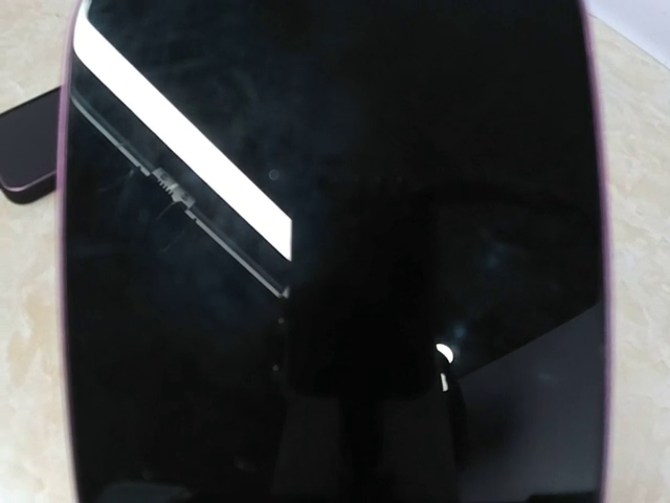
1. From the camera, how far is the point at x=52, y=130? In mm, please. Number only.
309
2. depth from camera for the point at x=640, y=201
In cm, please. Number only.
36.2
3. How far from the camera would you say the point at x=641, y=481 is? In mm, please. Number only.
249
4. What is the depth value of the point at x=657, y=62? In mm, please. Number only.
479
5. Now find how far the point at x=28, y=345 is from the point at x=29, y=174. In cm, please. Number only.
10.5
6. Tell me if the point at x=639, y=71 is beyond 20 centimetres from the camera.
yes
